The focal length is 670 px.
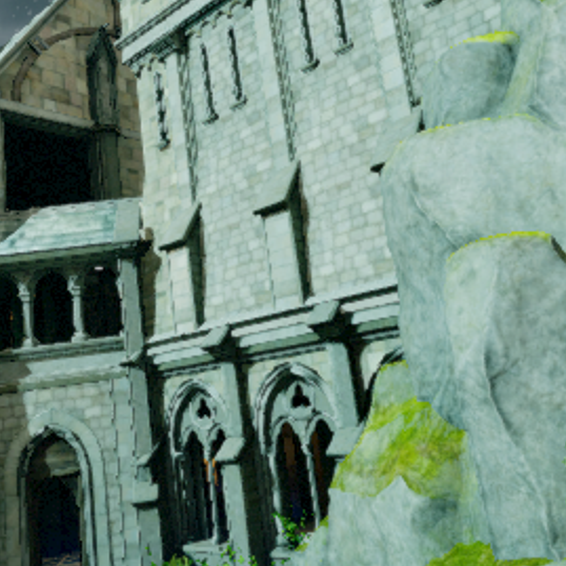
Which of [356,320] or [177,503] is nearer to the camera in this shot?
[356,320]

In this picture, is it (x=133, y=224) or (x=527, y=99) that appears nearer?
(x=527, y=99)

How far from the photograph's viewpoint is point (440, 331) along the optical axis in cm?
1106

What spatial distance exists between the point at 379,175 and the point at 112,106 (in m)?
14.0

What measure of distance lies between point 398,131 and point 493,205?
356 cm

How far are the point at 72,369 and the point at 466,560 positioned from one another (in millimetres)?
11862

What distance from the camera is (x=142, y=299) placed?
59.8ft

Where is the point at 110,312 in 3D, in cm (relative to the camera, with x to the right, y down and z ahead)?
(-808, 126, 3138)

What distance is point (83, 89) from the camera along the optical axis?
925 inches

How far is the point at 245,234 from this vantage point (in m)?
16.1

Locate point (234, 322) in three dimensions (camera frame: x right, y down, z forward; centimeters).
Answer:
(-113, 86, 1559)

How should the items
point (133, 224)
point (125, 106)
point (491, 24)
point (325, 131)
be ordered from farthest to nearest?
point (125, 106) → point (133, 224) → point (325, 131) → point (491, 24)

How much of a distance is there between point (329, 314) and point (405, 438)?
3016 millimetres

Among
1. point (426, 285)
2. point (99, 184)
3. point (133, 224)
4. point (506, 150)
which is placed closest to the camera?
point (506, 150)

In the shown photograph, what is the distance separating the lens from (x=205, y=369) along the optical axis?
16700 millimetres

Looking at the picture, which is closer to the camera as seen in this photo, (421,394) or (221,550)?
(421,394)

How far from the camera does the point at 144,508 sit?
16.9 metres

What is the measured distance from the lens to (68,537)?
21.6m

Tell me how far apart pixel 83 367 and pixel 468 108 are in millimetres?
12102

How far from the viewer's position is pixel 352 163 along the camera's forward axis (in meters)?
14.2

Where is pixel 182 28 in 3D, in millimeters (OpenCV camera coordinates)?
(-2808, -7115, 18180)

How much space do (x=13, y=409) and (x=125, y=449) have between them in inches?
123

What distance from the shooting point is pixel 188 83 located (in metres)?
18.0
